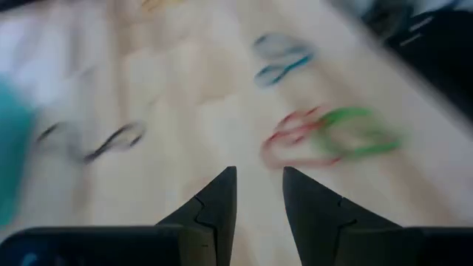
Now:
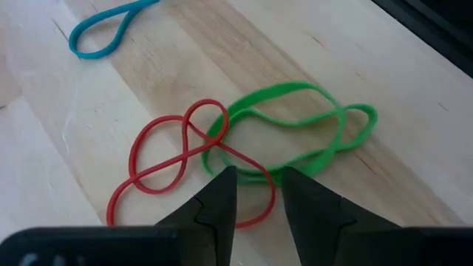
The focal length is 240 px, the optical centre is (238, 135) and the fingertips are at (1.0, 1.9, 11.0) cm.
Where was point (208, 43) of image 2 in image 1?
[322, 84]
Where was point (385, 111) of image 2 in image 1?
[410, 136]
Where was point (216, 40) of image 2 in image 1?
[326, 84]
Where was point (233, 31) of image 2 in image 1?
[335, 81]
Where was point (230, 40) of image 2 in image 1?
[333, 84]
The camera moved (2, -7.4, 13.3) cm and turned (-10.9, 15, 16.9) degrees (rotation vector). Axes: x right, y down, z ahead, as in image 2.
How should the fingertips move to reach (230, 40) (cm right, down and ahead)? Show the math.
Match in image 1: (333, 84)
Lens distortion: small
With the camera's turn undone = (333, 84) rotated by (10.9, -15, -16.9) degrees = (245, 21)
Parallax in y = 21 − 40 = -19 px
Pixels from centre = 21 − 135 = -114 px
Depth = (focal length × move down − pixels from centre × move ahead) / parallax = (240 × (-7.4) − (-114) × 13.3) / (-19) = (-1776 − (-1516.2)) / (-19) = -259.8 / (-19) = 13.7 cm
Right of the camera = (x − centre x) × depth / focal length = (230 − 238) × 13.7 / 240 = -0.5 cm
Down from the camera = (y − centre y) × depth / focal length = (40 − 135) × 13.7 / 240 = -5.4 cm
Offset = (right, down, depth) − fingertips = (-0.5, -5.4, 13.7) − (1.0, 1.9, 11.0) = (-1.5, -7.3, 2.7) cm
Between the fingers? no
